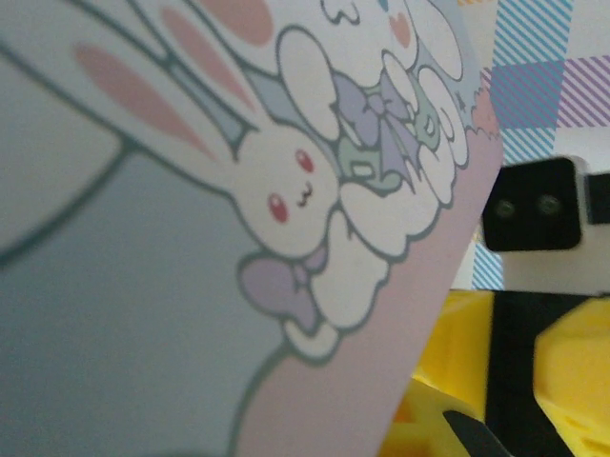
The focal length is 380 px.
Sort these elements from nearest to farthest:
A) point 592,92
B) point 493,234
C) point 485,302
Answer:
1. point 485,302
2. point 493,234
3. point 592,92

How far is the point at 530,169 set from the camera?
0.17 metres

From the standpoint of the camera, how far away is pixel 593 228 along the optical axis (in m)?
0.15

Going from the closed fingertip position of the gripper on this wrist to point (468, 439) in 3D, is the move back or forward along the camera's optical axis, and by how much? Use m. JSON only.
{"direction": "back", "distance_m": 0.038}

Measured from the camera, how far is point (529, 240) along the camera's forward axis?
16.6 centimetres

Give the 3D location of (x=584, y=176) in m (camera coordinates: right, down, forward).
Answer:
(0.119, -0.022, 0.154)

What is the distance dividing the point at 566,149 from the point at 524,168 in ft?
1.46

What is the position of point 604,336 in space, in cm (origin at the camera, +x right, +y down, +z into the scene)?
(7.2, 2.5, 8.7)

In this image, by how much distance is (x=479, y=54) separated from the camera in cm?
54.3

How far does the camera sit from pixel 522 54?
1.693 feet

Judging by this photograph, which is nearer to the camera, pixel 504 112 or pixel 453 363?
pixel 453 363

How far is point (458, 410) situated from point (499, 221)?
133 mm

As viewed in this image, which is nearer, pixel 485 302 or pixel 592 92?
pixel 485 302

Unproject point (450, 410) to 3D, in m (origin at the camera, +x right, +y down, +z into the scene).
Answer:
(0.025, 0.031, 0.063)

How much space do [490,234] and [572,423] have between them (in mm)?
104

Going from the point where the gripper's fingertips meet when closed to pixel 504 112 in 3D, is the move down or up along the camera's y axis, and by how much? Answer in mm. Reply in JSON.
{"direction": "up", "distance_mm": 206}

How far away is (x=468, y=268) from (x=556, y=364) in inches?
22.23

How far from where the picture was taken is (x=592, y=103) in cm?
48.9

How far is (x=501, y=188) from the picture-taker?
17.3 cm

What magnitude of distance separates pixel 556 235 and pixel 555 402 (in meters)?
0.10

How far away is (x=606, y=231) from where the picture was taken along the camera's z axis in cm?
14.9

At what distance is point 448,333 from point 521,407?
0.06m

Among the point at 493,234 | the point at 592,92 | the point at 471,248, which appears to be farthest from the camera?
the point at 471,248

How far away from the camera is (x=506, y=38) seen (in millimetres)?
522

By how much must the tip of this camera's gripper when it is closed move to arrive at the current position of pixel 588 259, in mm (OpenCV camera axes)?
(118, -23, 60)

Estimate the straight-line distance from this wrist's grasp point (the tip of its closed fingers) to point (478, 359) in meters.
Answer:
0.09

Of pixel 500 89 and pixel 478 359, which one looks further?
pixel 500 89
